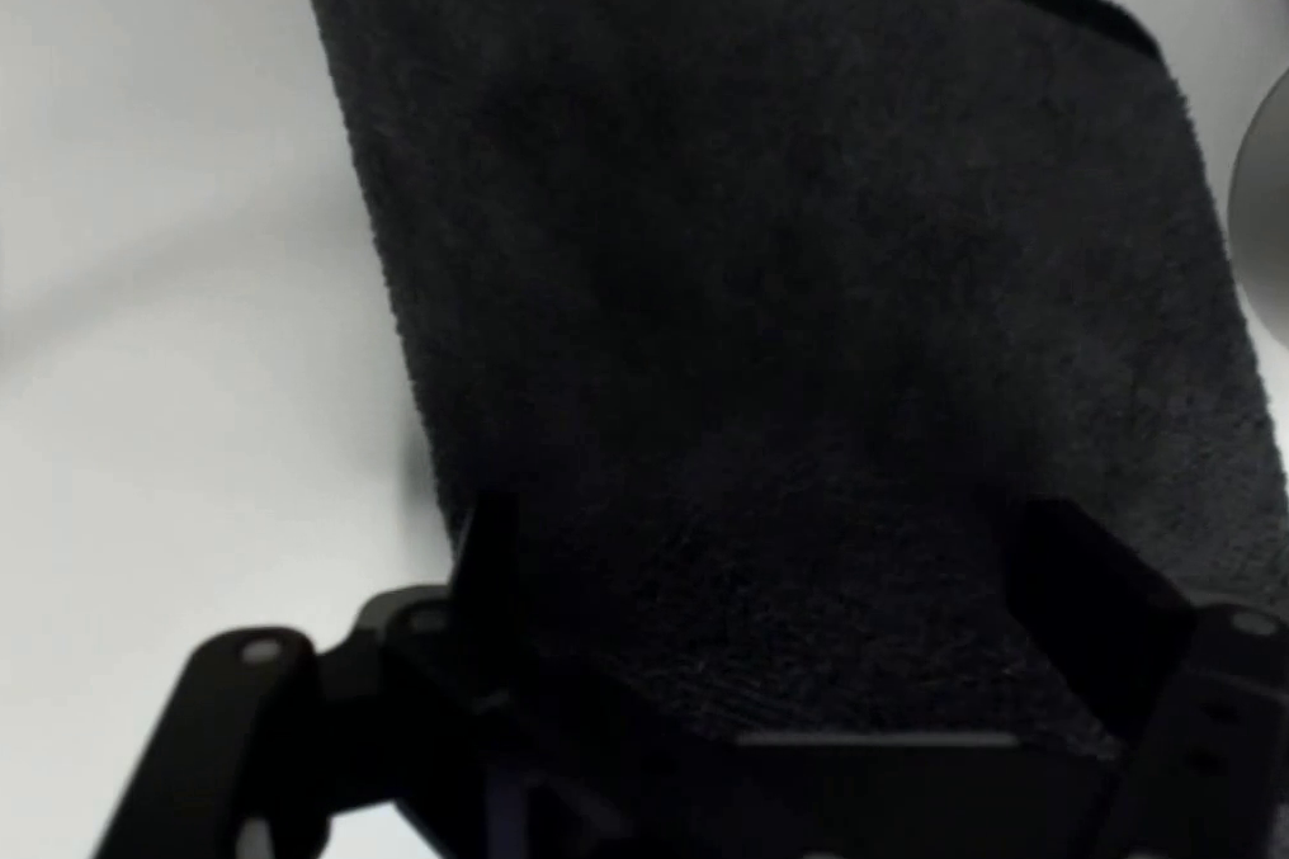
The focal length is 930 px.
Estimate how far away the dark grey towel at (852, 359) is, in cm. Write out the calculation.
Actual size ≈ 15.1 cm
Endpoints: (407, 359), (1252, 359)
Size in the image = 1252 - 407 = 845 px
Depth = focal length * actual size / size in the image = 930 * 15.1 / 845 = 16.6 cm
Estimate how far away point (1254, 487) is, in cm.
16.6
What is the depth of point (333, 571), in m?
0.179
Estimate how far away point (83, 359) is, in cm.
16.6
